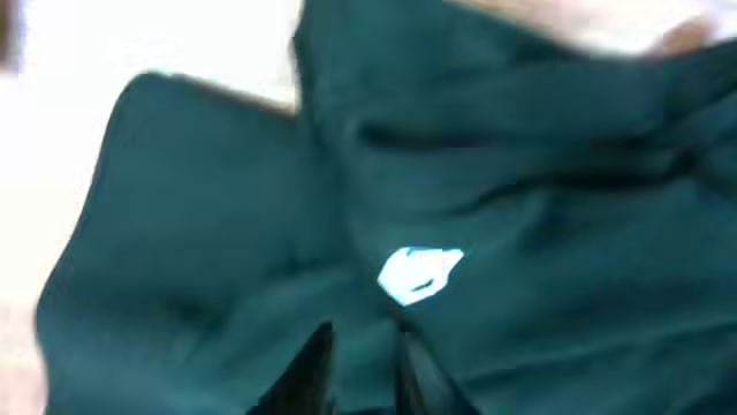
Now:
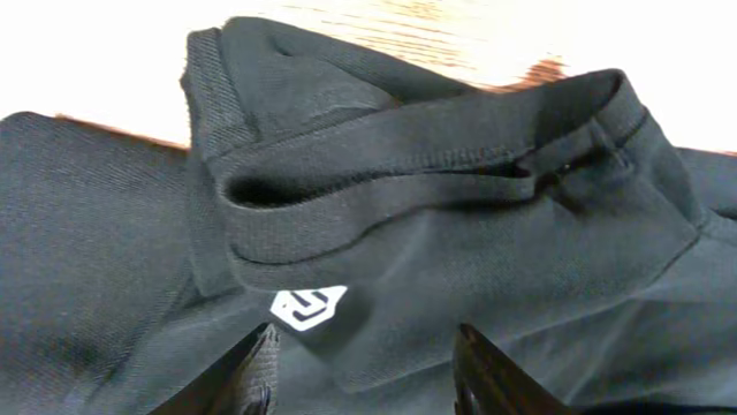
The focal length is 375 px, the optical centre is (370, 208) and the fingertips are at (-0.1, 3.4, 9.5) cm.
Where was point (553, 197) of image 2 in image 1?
[694, 175]
